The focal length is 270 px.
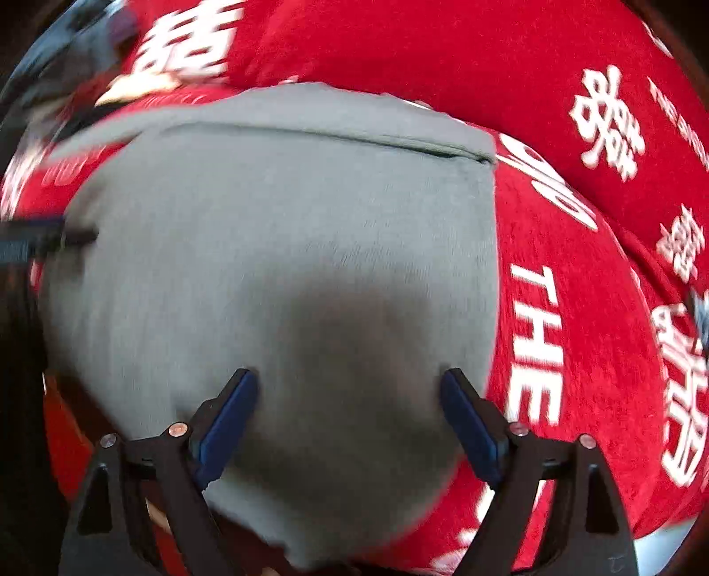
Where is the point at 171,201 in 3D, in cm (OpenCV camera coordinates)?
(-12.6, -7.2, 15.6)

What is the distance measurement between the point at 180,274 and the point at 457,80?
0.443 m

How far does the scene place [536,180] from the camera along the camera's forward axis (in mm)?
262

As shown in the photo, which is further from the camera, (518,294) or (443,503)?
(518,294)

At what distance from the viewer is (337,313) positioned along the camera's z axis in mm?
122

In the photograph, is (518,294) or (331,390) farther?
(518,294)

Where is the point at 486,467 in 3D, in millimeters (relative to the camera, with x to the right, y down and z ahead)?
(43, 51, 65)

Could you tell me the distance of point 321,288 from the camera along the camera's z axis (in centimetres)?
12.8

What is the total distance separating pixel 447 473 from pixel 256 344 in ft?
0.334

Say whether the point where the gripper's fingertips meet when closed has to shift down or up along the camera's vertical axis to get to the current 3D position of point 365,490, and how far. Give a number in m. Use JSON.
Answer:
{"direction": "down", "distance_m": 0.040}

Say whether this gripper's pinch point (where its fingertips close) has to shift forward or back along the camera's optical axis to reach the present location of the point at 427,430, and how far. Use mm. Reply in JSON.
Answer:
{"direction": "back", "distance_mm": 27}

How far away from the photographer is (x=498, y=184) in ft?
0.712

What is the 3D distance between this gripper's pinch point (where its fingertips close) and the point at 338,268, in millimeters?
54

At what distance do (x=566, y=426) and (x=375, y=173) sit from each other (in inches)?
8.09

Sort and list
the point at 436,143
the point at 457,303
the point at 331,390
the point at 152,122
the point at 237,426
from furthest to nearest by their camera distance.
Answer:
1. the point at 152,122
2. the point at 436,143
3. the point at 457,303
4. the point at 331,390
5. the point at 237,426

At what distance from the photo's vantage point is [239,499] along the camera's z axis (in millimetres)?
86

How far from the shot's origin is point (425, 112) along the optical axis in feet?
1.007

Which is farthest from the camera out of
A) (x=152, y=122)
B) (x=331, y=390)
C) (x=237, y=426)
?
(x=152, y=122)

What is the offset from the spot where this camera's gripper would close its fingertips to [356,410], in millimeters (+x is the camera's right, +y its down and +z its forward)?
(2, 8, -24)

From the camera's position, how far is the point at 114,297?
12.0 cm

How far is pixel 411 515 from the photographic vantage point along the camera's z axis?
0.284ft

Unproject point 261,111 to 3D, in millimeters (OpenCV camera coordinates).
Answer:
(-91, -201, 225)

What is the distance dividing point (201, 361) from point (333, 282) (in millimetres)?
73

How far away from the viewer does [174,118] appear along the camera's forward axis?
0.239m

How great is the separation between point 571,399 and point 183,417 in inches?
8.05

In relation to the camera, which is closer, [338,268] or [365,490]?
[365,490]

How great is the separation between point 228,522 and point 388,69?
0.533m
